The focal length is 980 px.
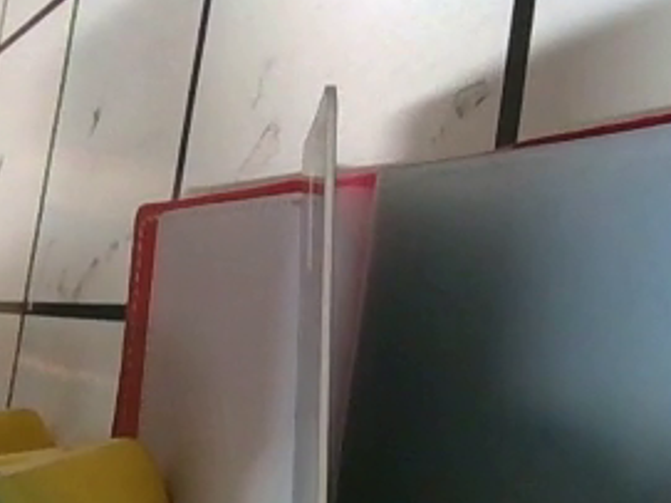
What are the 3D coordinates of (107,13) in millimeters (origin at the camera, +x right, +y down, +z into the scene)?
(-63, -65, 271)

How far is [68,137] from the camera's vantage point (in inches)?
10.99

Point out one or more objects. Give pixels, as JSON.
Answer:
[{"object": "thin card", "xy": [313, 338]}]

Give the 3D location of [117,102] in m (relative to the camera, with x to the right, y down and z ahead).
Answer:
(-0.055, -0.037, 0.249)

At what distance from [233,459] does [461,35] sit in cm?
7.0

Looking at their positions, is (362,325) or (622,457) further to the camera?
(362,325)

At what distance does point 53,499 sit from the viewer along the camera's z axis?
0.135 m

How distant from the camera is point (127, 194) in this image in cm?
23.0

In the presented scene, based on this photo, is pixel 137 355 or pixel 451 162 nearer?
pixel 451 162

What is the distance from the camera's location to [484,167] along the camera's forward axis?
0.113 metres

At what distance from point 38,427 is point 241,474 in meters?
0.111

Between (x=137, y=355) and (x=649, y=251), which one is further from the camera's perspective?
(x=137, y=355)

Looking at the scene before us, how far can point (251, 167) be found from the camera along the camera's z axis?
0.588 feet

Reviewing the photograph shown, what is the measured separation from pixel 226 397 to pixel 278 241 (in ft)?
0.086

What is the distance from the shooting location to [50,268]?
0.270m

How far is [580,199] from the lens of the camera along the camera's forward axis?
0.327 feet

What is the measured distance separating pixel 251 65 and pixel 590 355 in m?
0.111

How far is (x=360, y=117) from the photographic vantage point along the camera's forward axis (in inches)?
5.97
